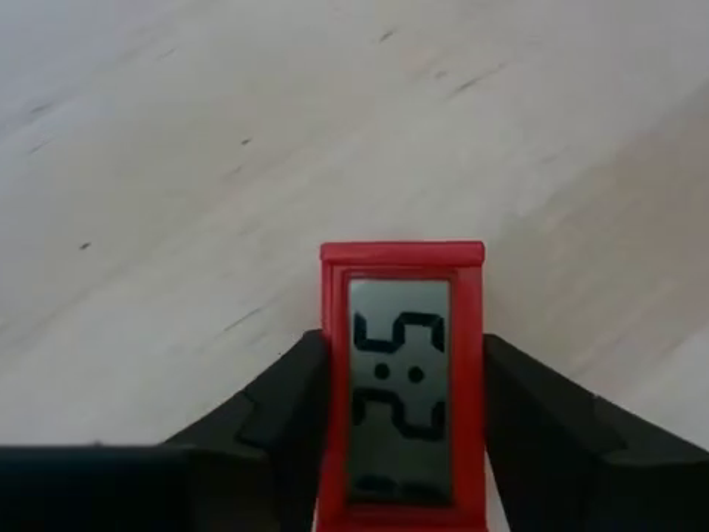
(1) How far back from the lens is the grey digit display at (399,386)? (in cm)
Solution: 9.6 centimetres
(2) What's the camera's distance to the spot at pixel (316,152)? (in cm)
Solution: 11.8 centimetres
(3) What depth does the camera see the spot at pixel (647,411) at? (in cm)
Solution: 10.9 centimetres
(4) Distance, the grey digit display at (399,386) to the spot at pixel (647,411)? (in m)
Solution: 0.061 metres
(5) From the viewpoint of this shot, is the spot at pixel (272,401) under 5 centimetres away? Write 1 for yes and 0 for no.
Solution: 0
